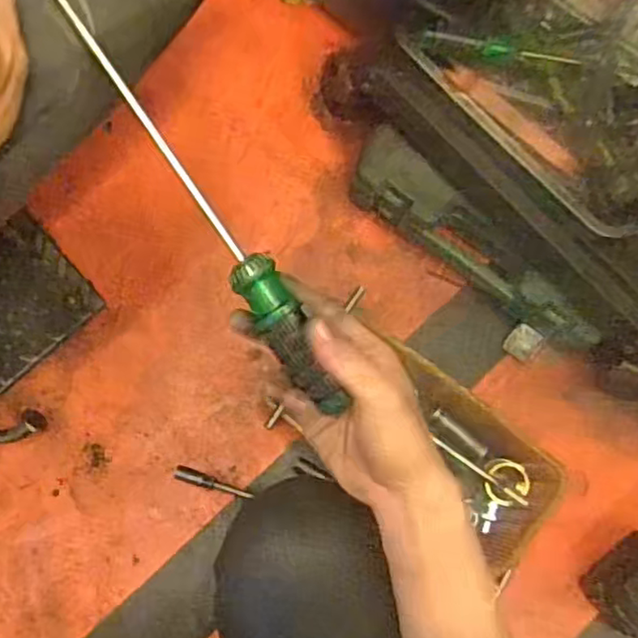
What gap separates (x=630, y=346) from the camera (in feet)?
2.53

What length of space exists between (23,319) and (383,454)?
58.1cm

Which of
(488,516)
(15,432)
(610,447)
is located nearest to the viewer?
(15,432)

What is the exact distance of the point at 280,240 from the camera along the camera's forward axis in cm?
85.4

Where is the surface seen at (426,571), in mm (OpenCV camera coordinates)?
(64, 158, 390)

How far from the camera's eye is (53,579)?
2.281ft

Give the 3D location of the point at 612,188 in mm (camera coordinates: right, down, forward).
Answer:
(288, -121, 728)

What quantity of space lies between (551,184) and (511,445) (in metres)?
0.29

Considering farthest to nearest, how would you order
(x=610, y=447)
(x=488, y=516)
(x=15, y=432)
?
(x=610, y=447)
(x=488, y=516)
(x=15, y=432)

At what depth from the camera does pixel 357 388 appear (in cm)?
36.5

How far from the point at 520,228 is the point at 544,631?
490 millimetres

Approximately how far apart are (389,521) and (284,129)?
635mm

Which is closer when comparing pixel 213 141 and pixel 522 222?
pixel 522 222

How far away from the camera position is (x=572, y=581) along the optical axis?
0.78m

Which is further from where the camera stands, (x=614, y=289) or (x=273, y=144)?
(x=273, y=144)

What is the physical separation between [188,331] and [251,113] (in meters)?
0.31

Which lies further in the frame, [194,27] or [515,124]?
[194,27]

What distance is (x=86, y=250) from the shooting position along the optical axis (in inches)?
32.03

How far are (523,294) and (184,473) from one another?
1.533ft

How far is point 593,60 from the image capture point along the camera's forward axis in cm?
74.7

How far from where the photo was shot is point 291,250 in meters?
0.85

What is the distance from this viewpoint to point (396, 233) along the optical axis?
879 mm

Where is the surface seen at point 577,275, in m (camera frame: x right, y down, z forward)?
(0.279, -0.038, 0.779)
